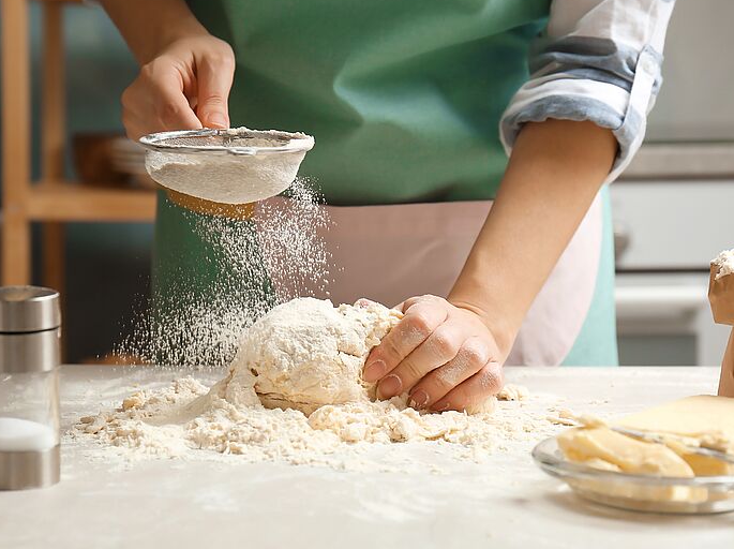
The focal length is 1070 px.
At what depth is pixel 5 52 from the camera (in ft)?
6.17

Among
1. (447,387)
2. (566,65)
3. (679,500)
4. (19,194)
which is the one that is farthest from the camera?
(19,194)

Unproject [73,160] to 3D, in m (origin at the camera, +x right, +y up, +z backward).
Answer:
(-0.55, 0.21, -2.00)

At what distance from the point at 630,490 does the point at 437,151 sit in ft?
1.89

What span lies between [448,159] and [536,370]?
244 millimetres

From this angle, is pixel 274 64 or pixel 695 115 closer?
pixel 274 64

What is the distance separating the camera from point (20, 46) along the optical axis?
6.21 ft

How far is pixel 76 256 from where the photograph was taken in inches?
86.0

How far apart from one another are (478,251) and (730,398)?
1.06 ft

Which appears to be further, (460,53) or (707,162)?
(707,162)

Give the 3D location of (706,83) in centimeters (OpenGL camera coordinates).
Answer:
(67, 38, -213)

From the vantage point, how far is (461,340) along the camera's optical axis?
89cm

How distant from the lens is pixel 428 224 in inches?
45.0

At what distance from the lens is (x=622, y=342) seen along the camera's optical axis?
1911 mm

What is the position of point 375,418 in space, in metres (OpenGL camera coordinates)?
(0.01, -0.11, -0.85)

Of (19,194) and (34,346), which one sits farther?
(19,194)

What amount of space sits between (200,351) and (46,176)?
3.67ft

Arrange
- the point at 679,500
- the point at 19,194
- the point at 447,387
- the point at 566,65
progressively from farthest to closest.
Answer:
the point at 19,194, the point at 566,65, the point at 447,387, the point at 679,500

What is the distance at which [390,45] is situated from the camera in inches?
43.8

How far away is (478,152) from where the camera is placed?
1153 mm

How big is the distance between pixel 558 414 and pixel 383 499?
0.86 feet

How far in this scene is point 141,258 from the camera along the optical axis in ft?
7.28

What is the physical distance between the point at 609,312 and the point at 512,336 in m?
0.30
